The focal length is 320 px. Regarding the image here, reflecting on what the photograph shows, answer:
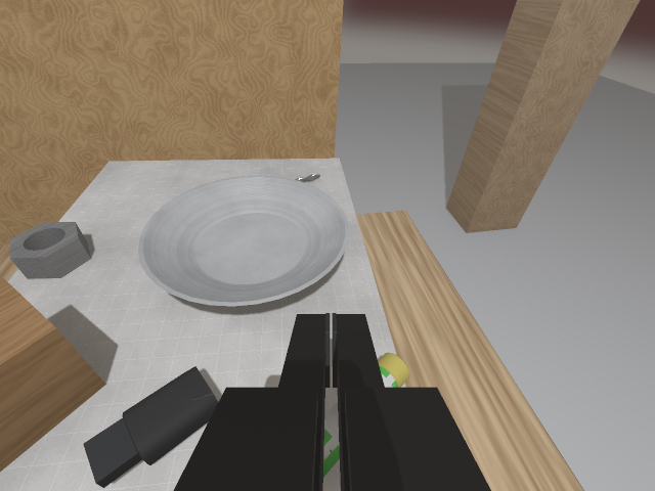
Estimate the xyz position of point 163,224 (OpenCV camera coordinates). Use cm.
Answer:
(-12.5, -1.6, 24.7)

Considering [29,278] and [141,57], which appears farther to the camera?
[141,57]

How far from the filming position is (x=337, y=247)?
0.233 metres

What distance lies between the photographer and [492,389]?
0.180 metres

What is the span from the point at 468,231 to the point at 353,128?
1384mm

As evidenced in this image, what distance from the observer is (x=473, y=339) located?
20.3 centimetres

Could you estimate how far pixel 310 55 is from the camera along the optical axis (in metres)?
0.516

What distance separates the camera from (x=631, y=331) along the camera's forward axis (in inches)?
47.57

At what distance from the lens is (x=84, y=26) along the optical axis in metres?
0.440

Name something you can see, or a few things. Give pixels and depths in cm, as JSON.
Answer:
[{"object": "plate", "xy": [244, 240], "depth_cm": 25.8}, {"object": "plug", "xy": [151, 427], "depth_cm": 14.2}, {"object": "nut", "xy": [52, 257], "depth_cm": 21.7}]

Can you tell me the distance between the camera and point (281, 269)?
23.6cm

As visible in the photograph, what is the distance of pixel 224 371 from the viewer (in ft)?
0.593

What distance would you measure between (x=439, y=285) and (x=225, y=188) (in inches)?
7.77

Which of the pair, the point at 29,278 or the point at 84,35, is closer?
the point at 29,278

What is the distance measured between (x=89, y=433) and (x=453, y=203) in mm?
1749

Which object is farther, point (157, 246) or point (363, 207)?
point (363, 207)

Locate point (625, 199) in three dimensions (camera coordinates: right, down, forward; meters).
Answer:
(1.766, -0.270, 1.917)

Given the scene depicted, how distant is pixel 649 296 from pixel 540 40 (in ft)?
3.690
